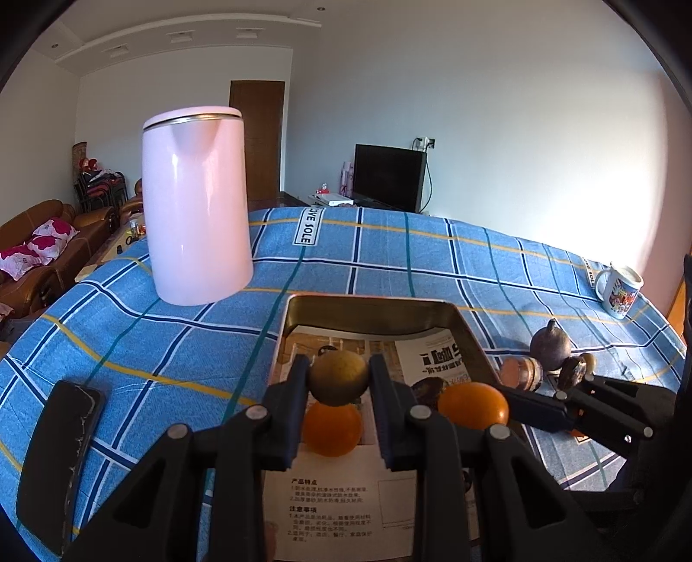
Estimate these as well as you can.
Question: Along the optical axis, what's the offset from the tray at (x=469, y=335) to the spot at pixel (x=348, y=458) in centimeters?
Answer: -4.8

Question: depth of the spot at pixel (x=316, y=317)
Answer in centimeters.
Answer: 23.7

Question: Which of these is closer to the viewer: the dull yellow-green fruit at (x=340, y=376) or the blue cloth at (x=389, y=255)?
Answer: dull yellow-green fruit

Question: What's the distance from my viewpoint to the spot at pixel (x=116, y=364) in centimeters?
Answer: 17.6

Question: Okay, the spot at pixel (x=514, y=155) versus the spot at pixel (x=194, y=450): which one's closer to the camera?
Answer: spot at pixel (x=194, y=450)

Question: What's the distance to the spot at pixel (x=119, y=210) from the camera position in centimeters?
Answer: 229.9

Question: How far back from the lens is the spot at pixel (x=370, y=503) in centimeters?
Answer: 11.7

